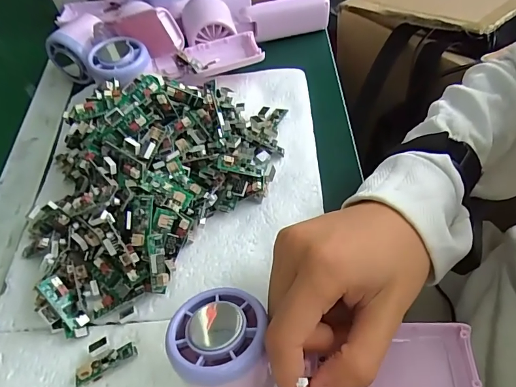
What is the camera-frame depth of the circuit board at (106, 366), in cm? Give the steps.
Edge pixels: (75, 381), (136, 347)
Actual size across the line of sight ≈ 4.6 cm
Apparent size = √((136 − 75)² + (381 − 347)²) = 70 px
Focal length ≈ 400 px
Distance from the camera = focal length × actual size / apparent size = 400 × 4.6 / 70 = 26.3 cm
